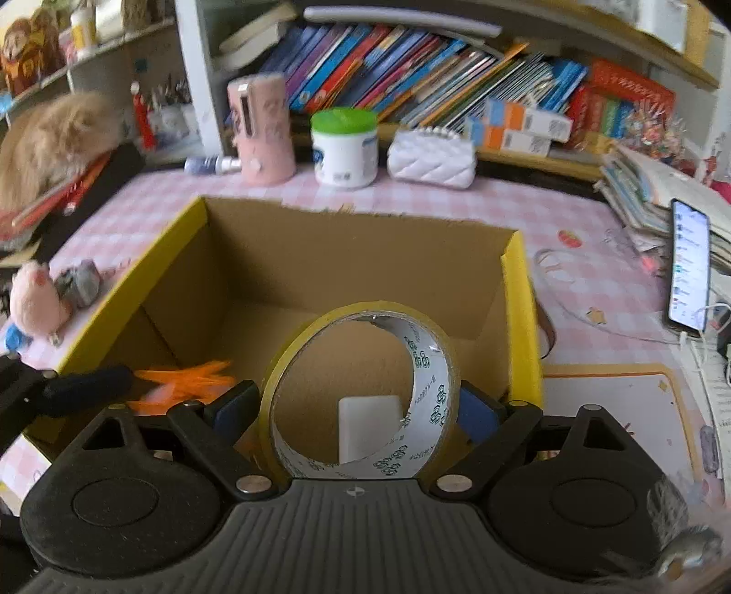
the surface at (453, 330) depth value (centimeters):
28
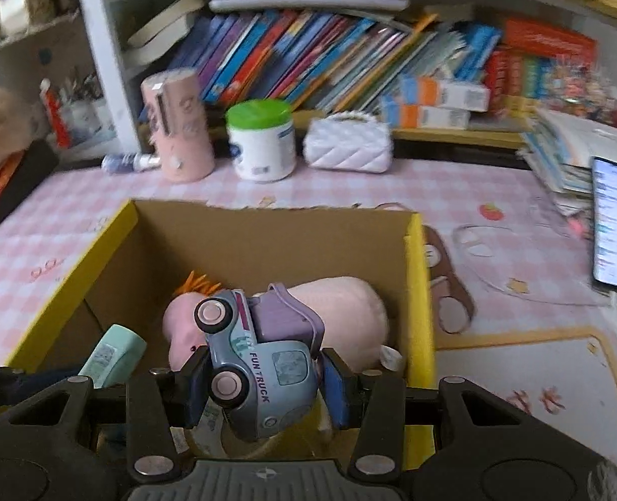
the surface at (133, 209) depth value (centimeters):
30
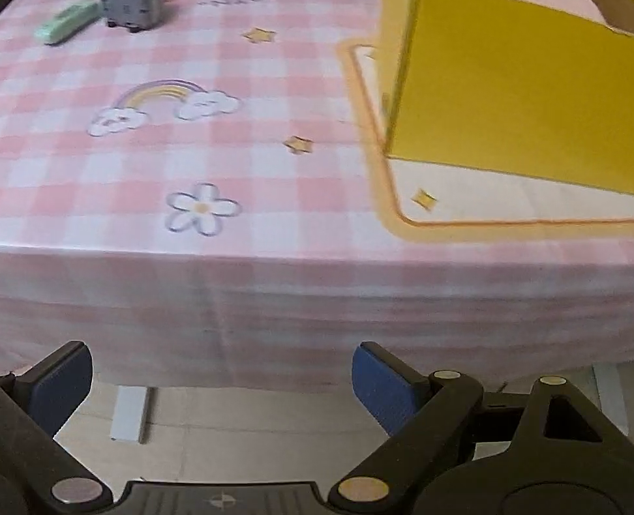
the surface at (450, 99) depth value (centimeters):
26
